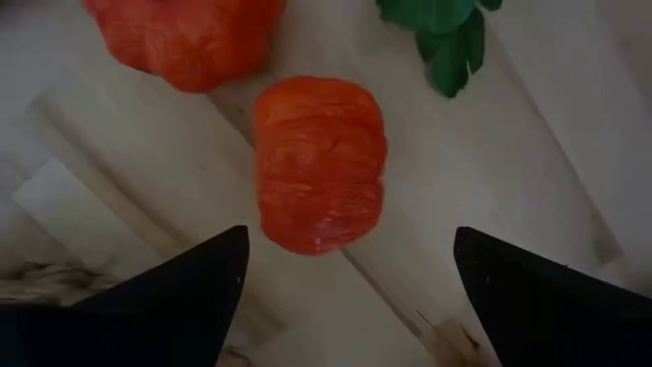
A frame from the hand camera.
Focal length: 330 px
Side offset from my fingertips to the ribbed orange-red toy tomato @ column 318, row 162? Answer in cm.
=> 1.4 left
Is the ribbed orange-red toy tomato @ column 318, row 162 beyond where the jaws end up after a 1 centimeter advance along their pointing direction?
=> Yes.
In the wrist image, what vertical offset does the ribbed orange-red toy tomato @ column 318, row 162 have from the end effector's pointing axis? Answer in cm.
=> 2.2 up
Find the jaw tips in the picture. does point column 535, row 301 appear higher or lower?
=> Lower.
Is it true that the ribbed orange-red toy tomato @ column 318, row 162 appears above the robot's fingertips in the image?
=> Yes.
